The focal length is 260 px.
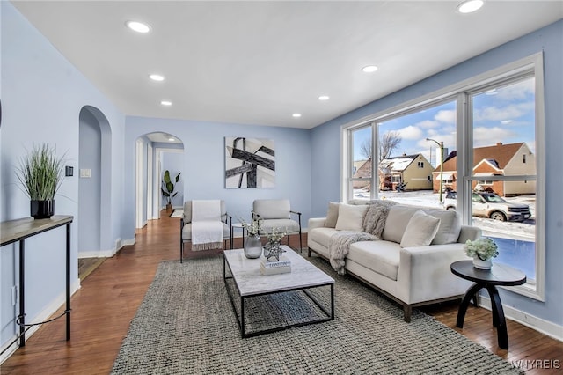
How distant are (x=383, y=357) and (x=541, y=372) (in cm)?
95

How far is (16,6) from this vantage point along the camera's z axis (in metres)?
1.87

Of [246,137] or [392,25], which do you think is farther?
[246,137]

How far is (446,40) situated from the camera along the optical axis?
2.29 meters

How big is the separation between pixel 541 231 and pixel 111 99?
5226 mm

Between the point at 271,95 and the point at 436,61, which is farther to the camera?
the point at 271,95

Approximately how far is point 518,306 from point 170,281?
3451 mm

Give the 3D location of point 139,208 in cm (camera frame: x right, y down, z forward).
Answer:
(-352, 51, 655)

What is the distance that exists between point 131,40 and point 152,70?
0.65 m

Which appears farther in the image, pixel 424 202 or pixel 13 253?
pixel 424 202

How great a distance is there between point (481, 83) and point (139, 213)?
694 centimetres

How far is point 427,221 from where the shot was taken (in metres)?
2.57

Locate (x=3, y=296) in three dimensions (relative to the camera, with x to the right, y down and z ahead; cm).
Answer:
(-187, 73, 178)

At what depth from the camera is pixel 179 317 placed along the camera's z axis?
2293mm

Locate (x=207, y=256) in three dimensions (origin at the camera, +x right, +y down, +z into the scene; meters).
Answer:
(-1.16, 1.08, 4.14)

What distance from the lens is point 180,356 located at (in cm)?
177

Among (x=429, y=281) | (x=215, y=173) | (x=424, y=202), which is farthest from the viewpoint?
(x=215, y=173)

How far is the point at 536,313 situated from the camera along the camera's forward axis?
215cm

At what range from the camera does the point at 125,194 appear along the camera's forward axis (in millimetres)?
4801

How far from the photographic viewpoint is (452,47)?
2.41 meters

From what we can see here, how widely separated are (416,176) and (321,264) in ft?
5.81

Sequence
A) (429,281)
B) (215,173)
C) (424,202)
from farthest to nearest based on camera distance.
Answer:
(215,173) → (424,202) → (429,281)

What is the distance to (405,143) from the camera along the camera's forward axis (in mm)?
3678
